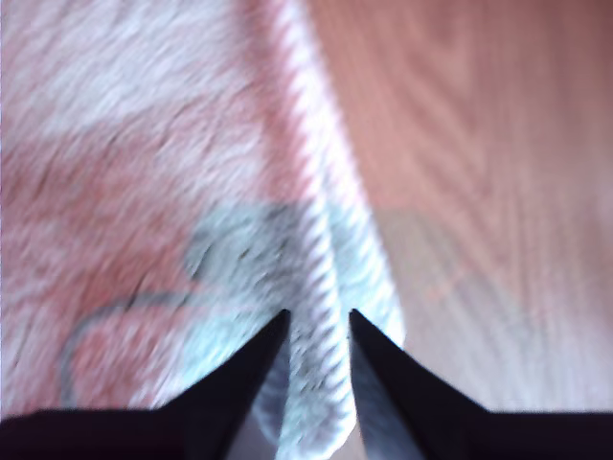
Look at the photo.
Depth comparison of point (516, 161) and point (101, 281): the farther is point (516, 161).
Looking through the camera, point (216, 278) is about 15.3cm away.
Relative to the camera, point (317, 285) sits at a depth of 16.0cm.
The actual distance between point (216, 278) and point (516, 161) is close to 13.0cm.
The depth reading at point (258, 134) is 15.0cm.
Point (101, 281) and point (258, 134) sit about 7.2cm from each other.
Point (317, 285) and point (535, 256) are 10.0cm apart.
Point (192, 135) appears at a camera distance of 14.4cm.
